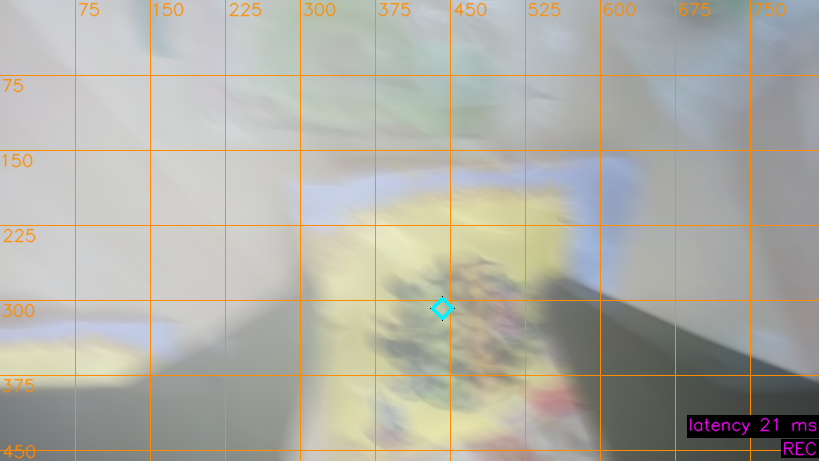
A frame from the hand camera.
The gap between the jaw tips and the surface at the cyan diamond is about 1.8 cm.
